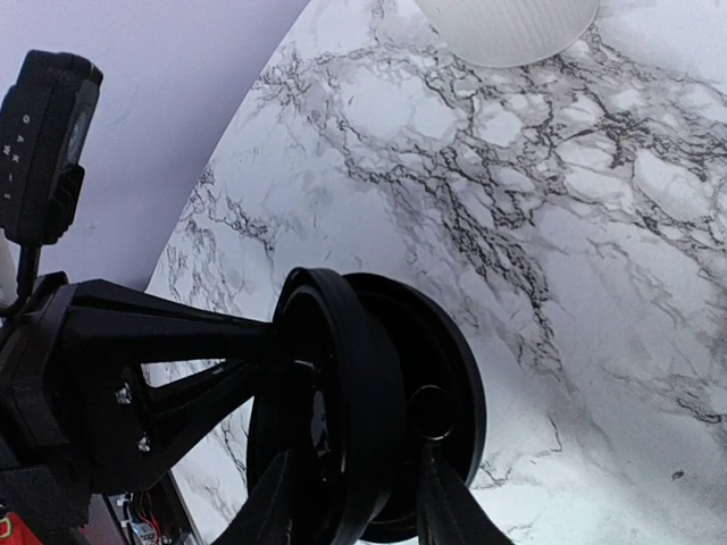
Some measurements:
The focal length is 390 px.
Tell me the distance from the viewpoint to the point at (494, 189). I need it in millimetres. Looks like 179 millimetres.
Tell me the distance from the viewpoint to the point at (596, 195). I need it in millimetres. Looks like 146 millimetres.
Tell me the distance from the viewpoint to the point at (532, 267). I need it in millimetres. Looks like 159 millimetres.
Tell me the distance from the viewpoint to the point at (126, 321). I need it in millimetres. Looks like 106 millimetres.
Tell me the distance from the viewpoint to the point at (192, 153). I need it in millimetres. Looks like 420 millimetres.
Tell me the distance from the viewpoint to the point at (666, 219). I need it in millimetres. Looks like 124 millimetres.
